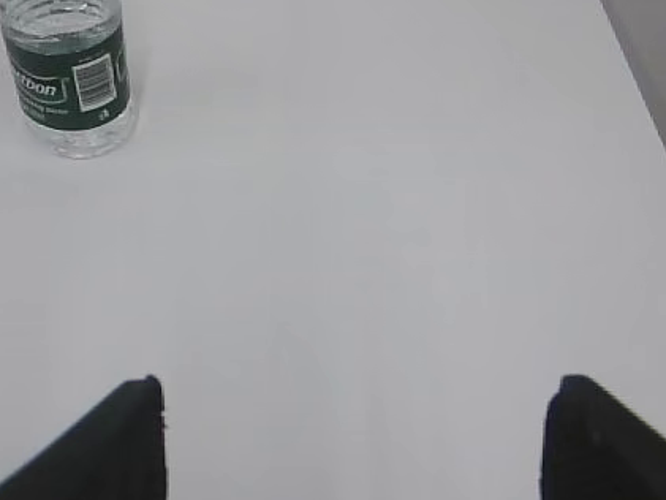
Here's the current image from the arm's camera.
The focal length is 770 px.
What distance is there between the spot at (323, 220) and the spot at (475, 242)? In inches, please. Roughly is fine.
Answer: 3 inches
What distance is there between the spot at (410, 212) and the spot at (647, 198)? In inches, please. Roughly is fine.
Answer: 6 inches
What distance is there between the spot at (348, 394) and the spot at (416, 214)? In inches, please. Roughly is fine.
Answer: 5 inches
